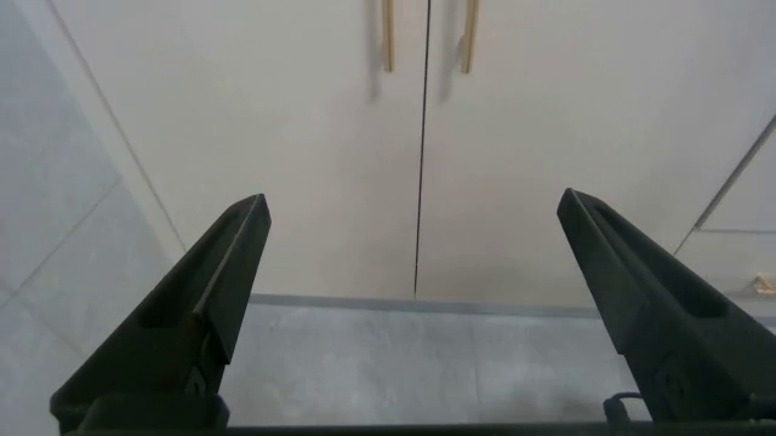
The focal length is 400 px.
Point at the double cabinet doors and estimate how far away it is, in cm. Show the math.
Position in the image: (547, 145)
Edges: (135, 153), (743, 153)
Size in the image = 743 - 135 = 608 px
Real size ≈ 75.5 cm
Distance = focal length · real size / size in the image = 400 · 75.5 / 608 = 49.7 cm
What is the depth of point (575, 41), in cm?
39.4
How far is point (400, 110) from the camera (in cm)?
45.2
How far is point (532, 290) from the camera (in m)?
0.675
